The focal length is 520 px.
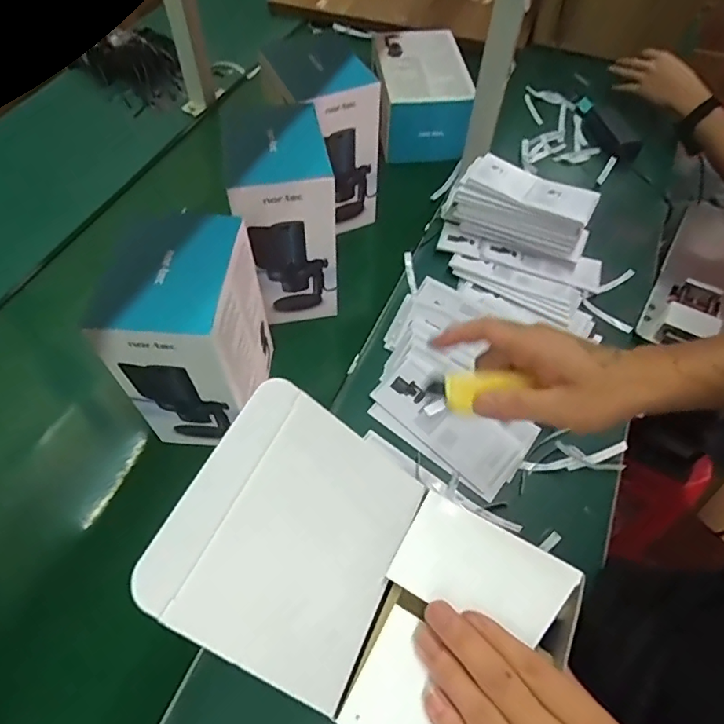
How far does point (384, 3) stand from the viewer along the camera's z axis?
1.213 meters

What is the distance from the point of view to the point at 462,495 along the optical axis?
23.44 inches

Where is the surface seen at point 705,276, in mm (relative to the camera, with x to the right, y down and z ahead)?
(786, -195, 1187)

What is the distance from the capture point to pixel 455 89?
0.847 meters

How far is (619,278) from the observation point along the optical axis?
0.784 metres

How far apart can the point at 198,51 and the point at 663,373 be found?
94.3cm

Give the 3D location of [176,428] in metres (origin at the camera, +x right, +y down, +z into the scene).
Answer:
(-0.213, 0.076, 0.595)

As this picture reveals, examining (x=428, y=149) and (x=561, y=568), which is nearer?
(x=561, y=568)

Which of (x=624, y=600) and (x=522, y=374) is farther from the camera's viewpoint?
(x=624, y=600)

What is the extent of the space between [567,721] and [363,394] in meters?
0.437

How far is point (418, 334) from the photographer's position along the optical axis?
682 millimetres

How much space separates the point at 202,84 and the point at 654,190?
833mm

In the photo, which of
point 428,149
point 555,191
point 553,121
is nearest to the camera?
point 555,191

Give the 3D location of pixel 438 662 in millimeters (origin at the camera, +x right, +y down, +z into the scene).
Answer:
(43, 170, 294)

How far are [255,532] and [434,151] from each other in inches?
30.76

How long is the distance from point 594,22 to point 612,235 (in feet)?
1.785

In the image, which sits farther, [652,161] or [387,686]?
[652,161]

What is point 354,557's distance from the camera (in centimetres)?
32.0

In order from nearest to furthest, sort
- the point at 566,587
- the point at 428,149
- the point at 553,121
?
the point at 566,587, the point at 428,149, the point at 553,121

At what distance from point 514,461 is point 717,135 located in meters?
0.744

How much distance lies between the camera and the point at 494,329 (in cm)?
36.1

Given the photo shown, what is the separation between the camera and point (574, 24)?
3.577 feet

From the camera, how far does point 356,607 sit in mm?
313
